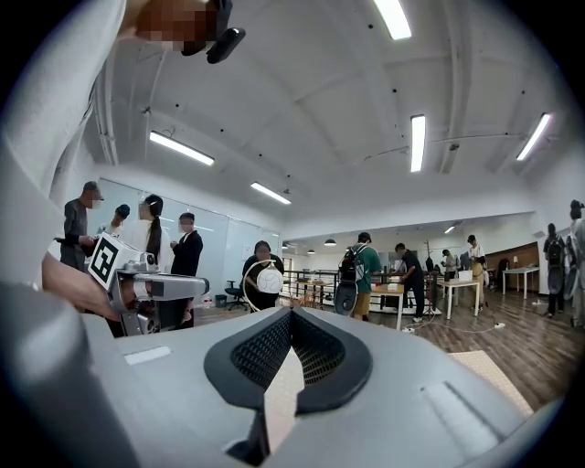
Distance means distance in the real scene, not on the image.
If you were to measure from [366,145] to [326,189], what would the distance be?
1.904 meters

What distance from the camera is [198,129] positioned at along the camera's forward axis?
2.005m

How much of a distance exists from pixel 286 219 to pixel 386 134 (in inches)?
153.13

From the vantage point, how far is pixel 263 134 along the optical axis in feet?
7.806

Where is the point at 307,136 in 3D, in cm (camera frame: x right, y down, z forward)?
(29.2, -201.4, 243.3)

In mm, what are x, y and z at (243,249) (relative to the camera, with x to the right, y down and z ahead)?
(-1357, 354, 3656)

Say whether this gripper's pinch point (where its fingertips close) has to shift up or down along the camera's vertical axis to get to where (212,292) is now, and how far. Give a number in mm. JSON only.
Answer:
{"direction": "down", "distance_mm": 1273}

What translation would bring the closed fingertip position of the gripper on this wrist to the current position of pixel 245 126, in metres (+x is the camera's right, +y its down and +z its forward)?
(-0.907, -2.157, 2.058)

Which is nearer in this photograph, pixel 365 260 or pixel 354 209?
pixel 365 260

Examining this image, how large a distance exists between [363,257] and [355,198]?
2.486 meters

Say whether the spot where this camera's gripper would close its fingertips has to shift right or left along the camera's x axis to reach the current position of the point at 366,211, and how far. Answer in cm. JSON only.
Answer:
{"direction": "right", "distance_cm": 194.5}

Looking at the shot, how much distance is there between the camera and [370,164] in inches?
114.44

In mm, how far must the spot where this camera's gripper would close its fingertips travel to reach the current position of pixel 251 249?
3953

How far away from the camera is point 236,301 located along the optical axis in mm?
3127

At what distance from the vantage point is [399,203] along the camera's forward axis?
9.285 ft

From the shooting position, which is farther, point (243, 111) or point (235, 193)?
point (235, 193)

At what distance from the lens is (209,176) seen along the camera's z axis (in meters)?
3.030

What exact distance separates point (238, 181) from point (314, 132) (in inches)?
96.11

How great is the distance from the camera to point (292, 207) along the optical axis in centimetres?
492.8

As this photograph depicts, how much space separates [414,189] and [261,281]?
3.906 m

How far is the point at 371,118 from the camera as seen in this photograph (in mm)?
1797

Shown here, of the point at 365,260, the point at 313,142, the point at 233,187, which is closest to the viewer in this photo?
the point at 365,260

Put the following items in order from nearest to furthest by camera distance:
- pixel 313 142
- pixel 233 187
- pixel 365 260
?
pixel 365 260, pixel 313 142, pixel 233 187

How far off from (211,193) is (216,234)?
103.9cm

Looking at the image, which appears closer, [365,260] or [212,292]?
[365,260]

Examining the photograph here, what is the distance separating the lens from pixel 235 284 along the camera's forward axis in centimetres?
333.5

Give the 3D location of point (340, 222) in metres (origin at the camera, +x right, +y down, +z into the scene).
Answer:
(1.335, -0.385, 3.771)
